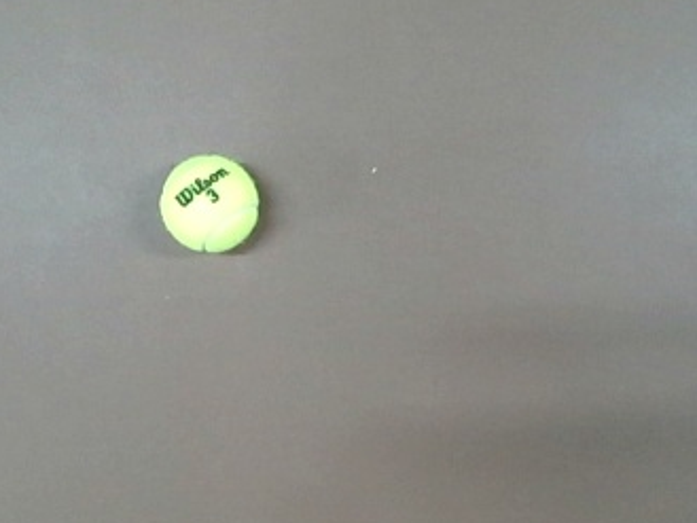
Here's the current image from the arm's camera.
I want to know how far pixel (376, 11) is from the camera.
(1) 136 cm (2) 28 cm (3) 62 cm (4) 13 cm
Answer: 3
What depth would a depth sensor at the camera report for pixel (515, 284)?
(1) 89 cm (2) 176 cm (3) 63 cm (4) 125 cm
Answer: 3
Estimate the camera's range to pixel (225, 344).
(1) 133 cm (2) 284 cm (3) 62 cm
Answer: 3
need distance pixel (515, 284) to pixel (94, 443)
(1) 12 cm (2) 21 cm (3) 7 cm (4) 35 cm
Answer: 4
I want to know how far pixel (117, 316) is from pixel (566, 428).
(1) 55 cm (2) 84 cm (3) 36 cm (4) 128 cm
Answer: 3
